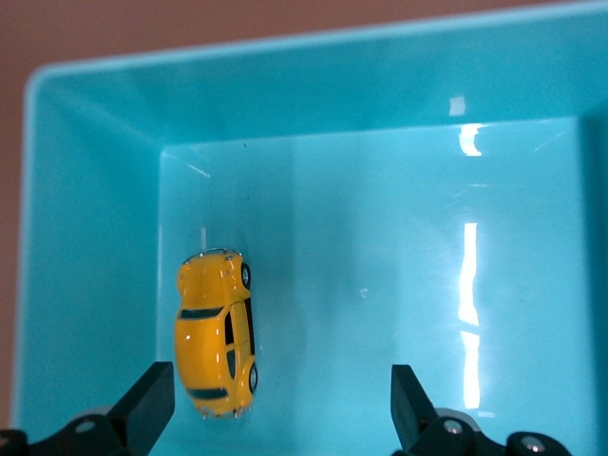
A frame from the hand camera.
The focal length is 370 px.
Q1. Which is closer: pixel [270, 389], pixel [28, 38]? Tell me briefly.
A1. Pixel [270, 389], it seems.

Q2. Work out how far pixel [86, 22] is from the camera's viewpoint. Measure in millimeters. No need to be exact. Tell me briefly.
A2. 298 millimeters, roughly.

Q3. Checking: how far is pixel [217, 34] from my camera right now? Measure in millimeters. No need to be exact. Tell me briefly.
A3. Roughly 273 millimeters from the viewpoint.

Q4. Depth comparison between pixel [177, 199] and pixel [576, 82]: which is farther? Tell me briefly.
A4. pixel [177, 199]

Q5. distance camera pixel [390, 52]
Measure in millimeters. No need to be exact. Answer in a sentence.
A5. Its depth is about 171 millimeters.

